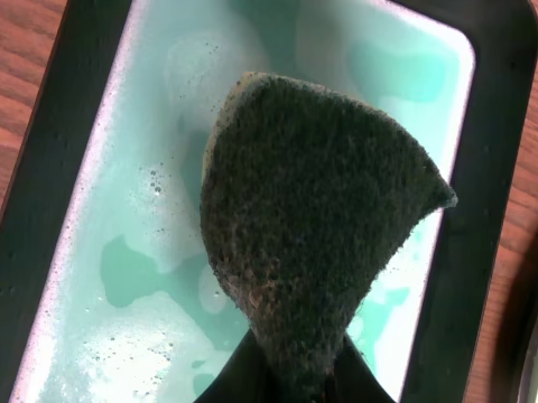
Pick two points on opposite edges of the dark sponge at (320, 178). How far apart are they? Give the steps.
True size: about 4.9 cm
Edge pixels: (233, 300), (371, 108)
Apparent size = sqrt((371 - 233)^2 + (300 - 108)^2) = 236 px
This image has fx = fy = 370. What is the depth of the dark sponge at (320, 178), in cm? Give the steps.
Distance from the camera = focal length * true size / apparent size = 370 * 4.9 / 236 = 7.7 cm
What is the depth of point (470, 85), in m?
0.196
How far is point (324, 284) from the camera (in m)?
0.071
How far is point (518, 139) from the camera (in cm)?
16.3
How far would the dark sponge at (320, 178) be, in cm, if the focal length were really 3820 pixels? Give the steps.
Distance from the camera = focal length * true size / apparent size = 3820 * 4.9 / 236 = 79.3 cm
